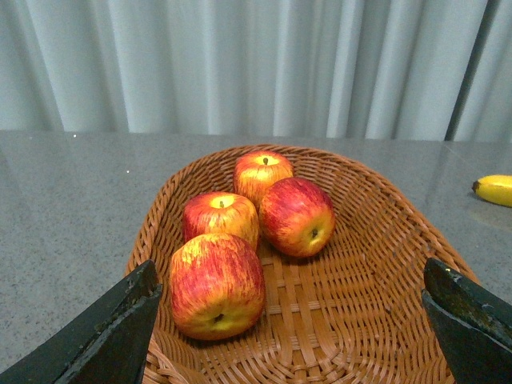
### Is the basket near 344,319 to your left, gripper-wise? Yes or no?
No.

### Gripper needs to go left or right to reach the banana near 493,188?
Right, no doubt.

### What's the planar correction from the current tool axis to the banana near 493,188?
Move the gripper 305 millimetres right and 130 millimetres down.

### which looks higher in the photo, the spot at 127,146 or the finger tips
In the photo, the spot at 127,146 appears higher than the finger tips.

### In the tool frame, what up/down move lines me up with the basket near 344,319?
Shift 140 millimetres down.

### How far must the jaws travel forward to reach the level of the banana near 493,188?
289 millimetres.

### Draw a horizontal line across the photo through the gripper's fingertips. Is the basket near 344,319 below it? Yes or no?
Yes.

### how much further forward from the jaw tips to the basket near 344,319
That'd be 91 millimetres.

